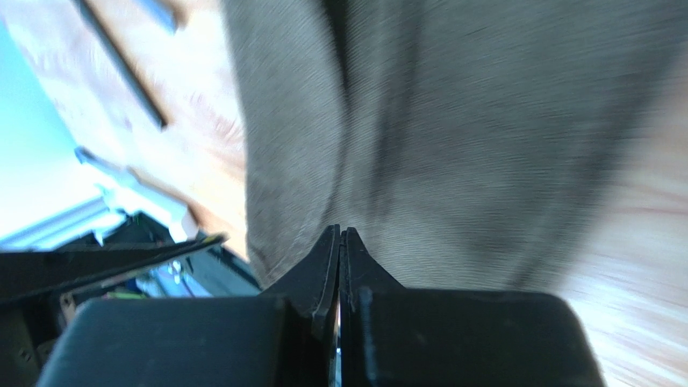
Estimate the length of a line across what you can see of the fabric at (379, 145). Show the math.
Real span ≈ 16.4 cm
Edge pixels: (246, 145), (627, 145)
Apparent span = 627 - 246 = 381 px
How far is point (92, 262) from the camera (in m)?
0.155
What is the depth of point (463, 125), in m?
0.120
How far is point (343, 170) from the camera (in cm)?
16.6
